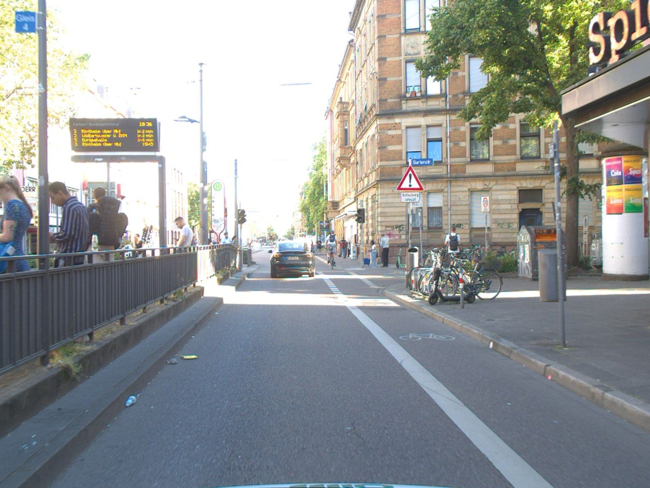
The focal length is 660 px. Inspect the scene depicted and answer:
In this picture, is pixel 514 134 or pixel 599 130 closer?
pixel 599 130

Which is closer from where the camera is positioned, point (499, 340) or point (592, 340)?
point (592, 340)

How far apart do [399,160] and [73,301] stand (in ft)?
109

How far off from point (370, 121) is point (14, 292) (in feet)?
120

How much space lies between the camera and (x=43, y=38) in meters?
6.28

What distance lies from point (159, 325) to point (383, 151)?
30059 mm

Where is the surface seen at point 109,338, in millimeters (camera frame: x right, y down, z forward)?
(-2493, 1043, 7543)

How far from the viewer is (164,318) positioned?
1069cm

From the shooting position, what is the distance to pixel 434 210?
39.0 m

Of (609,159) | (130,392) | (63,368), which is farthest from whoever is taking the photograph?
(609,159)

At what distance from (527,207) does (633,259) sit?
39.1 feet

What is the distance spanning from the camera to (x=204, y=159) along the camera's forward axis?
1977cm

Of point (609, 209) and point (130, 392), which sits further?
point (609, 209)

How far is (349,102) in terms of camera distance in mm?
55217

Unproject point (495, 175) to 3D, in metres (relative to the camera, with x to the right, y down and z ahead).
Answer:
(9.67, -3.68, 37.42)

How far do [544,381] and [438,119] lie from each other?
32.3 meters

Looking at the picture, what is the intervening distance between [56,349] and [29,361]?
1.74 feet

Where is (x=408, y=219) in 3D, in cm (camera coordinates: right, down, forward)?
(491, -140, 3889)

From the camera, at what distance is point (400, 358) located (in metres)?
8.68

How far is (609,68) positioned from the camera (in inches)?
351

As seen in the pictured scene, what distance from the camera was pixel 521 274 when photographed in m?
23.8

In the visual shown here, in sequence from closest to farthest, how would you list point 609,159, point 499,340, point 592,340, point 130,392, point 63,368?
point 63,368 → point 130,392 → point 592,340 → point 499,340 → point 609,159

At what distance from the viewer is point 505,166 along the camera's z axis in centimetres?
3748
